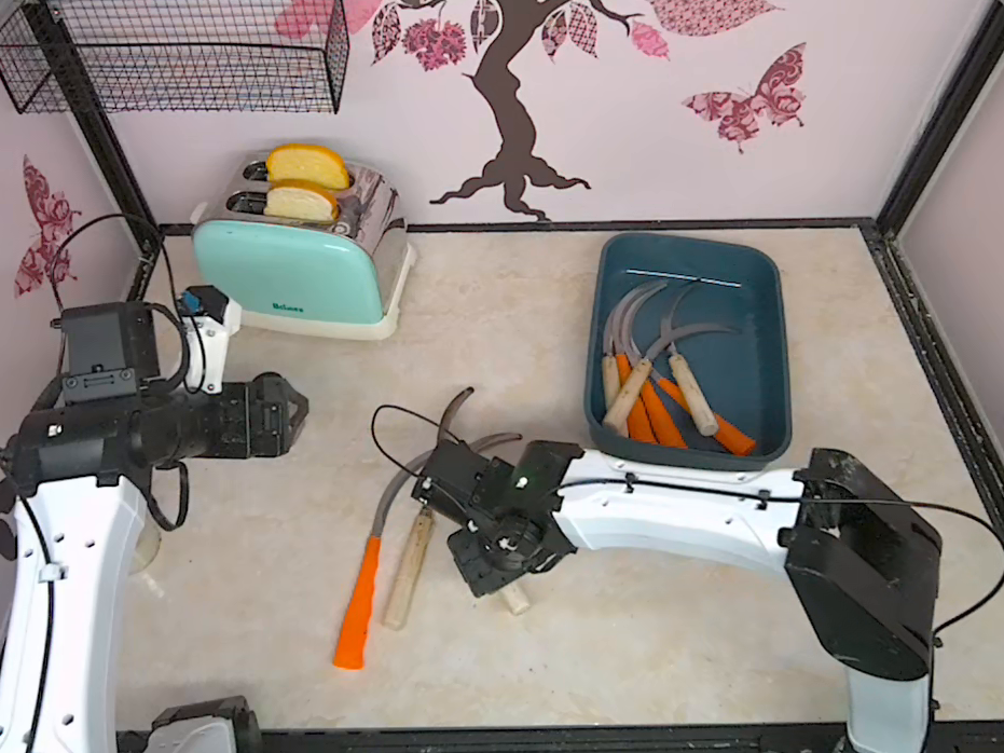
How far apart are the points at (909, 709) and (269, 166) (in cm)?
88.8
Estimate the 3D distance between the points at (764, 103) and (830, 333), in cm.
34.6
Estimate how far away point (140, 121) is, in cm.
114.4
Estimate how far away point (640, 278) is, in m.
1.16
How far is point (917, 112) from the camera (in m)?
1.14
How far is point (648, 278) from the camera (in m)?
1.16
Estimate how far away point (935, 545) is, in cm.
51.6
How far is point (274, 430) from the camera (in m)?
0.67
